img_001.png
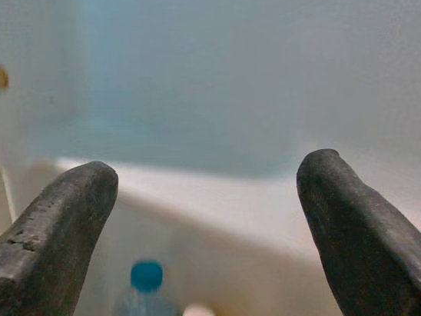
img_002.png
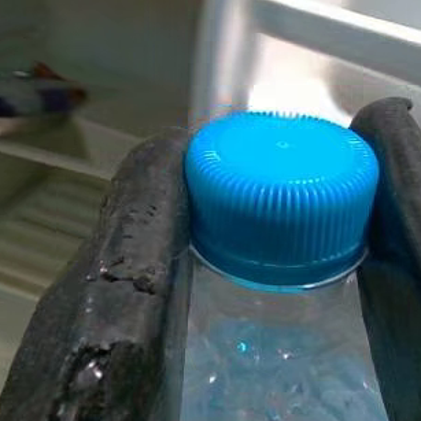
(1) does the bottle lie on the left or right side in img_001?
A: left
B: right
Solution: A
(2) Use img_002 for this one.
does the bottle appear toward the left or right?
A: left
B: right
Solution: B
